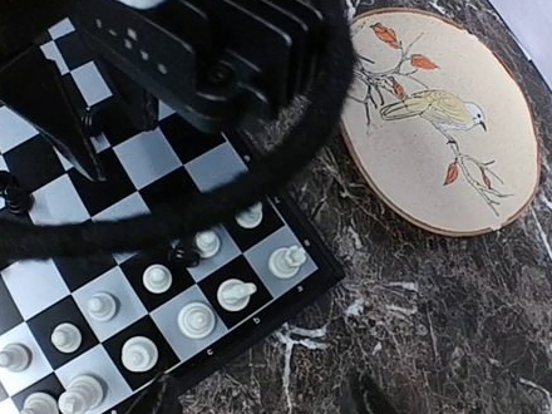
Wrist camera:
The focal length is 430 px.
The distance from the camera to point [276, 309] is 24 cm.
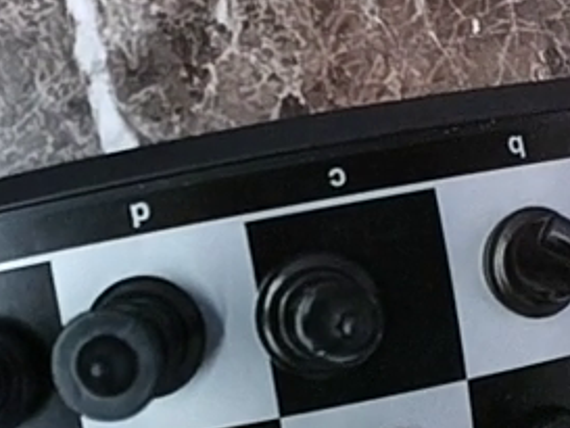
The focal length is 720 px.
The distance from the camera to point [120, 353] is 7 cm.
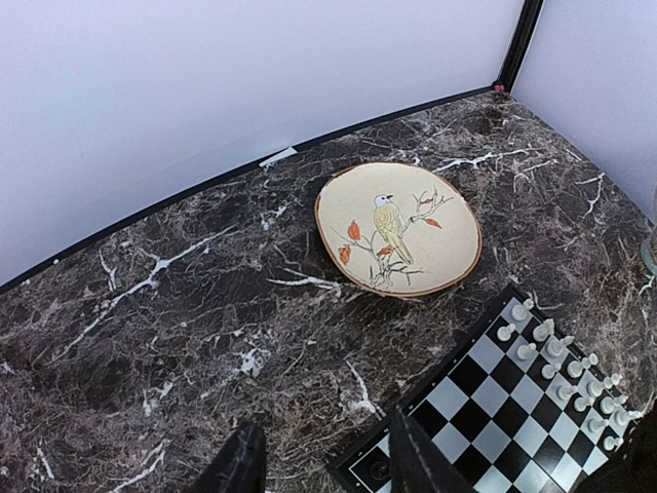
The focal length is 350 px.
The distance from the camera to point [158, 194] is 45 cm.
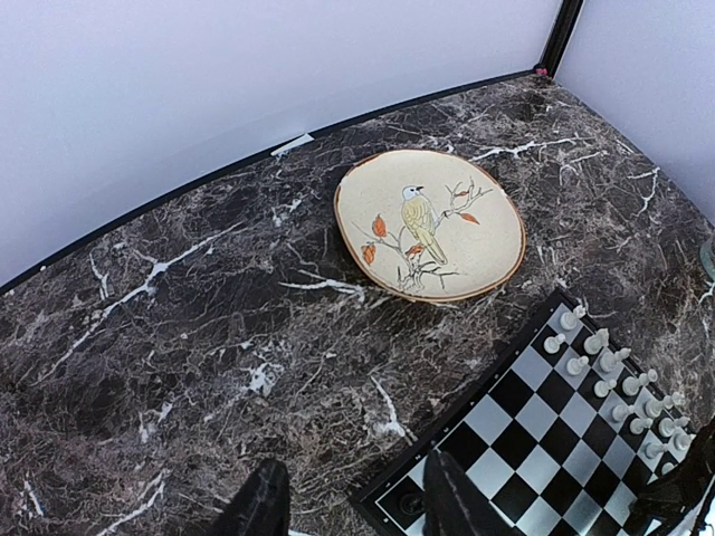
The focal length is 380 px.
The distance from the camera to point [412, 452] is 27 cm.
